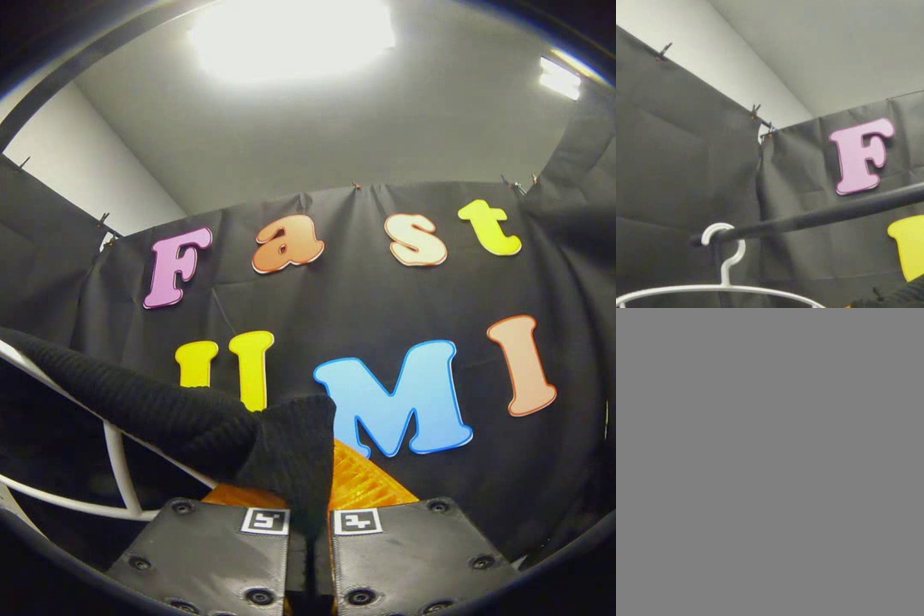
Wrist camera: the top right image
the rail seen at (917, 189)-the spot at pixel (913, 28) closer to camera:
The rail seen at (917, 189)
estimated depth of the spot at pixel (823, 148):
1.2 m
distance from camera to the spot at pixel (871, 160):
1.0 m
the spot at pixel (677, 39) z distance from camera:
1.4 m
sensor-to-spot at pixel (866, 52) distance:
2.0 m
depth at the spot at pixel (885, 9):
1.6 m
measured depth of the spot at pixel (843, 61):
2.1 m
